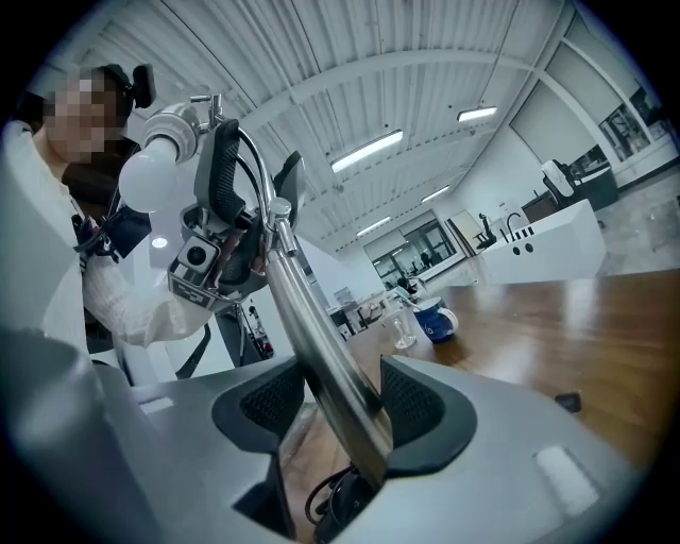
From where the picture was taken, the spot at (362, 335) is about 73 cm away.
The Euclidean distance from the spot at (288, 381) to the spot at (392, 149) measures 339 cm.
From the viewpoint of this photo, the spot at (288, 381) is 7 cm away.
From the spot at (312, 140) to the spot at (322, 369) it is 244 cm.
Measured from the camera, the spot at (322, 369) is 8 cm away.
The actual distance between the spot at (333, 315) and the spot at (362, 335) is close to 93 cm.
